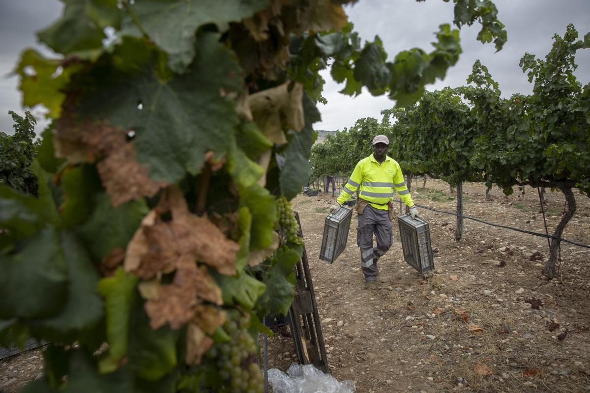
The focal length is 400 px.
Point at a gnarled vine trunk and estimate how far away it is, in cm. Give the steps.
Location: (558, 233)
Opposite edges: (547, 277), (571, 189)
Size in the image = √((571 − 547)² + (277 − 189)²) = 91 px
Actual size ≈ 105.8 cm
Depth = focal length × actual size / size in the image = 400 × 105.8 / 91 = 465.1 cm
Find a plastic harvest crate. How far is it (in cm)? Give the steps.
Location: (416, 243)
Opposite edges: (407, 214), (425, 272)
Size in the image = √((425 − 407)² + (272 − 214)²) = 61 px
Actual size ≈ 70.2 cm
Depth = focal length × actual size / size in the image = 400 × 70.2 / 61 = 460.3 cm
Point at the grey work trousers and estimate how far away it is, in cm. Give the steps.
Location: (366, 238)
Opposite edges: (368, 280), (375, 209)
Size in the image = √((375 − 368)² + (280 − 209)²) = 71 px
Actual size ≈ 87.3 cm
Depth = focal length × actual size / size in the image = 400 × 87.3 / 71 = 491.8 cm
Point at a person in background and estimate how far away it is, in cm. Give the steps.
Location: (375, 203)
Opposite edges: (368, 283), (380, 135)
Size in the image = √((380 − 368)² + (283 − 135)²) = 148 px
Actual size ≈ 177.5 cm
Depth = focal length × actual size / size in the image = 400 × 177.5 / 148 = 479.7 cm
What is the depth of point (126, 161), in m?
1.206
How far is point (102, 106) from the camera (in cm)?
121.3
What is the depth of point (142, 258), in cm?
119.8
